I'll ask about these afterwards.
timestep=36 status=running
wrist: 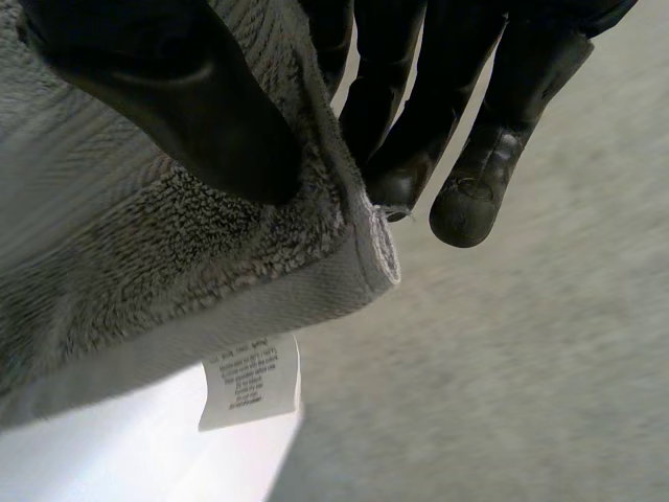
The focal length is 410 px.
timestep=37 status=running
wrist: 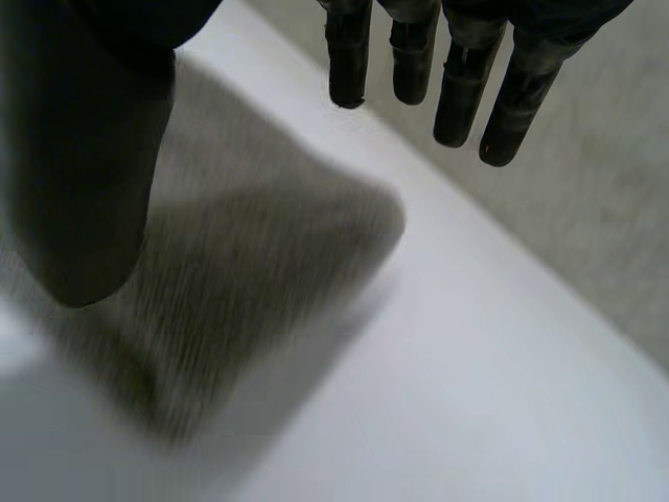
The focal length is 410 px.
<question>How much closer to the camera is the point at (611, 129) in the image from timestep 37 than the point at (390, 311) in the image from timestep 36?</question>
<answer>222 millimeters</answer>
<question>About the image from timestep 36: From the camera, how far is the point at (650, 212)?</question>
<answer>about 630 millimeters</answer>
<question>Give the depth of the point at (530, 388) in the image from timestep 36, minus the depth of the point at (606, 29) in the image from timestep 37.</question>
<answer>227 millimeters</answer>
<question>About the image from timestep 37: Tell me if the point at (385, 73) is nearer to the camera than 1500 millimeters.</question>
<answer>yes</answer>
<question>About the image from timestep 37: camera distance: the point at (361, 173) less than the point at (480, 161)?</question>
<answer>yes</answer>
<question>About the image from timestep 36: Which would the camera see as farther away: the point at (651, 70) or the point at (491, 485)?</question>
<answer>the point at (491, 485)</answer>
